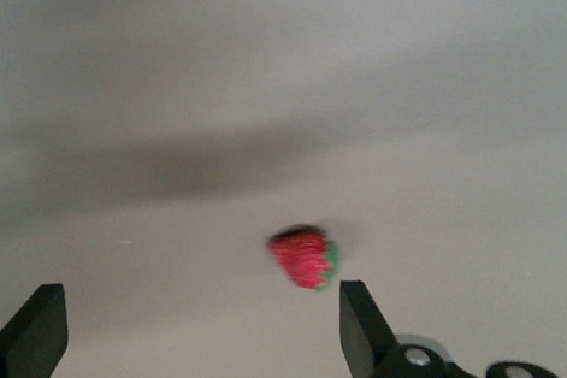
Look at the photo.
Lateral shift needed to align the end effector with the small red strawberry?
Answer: right: 1.8 inches
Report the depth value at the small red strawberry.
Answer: 9.5 inches
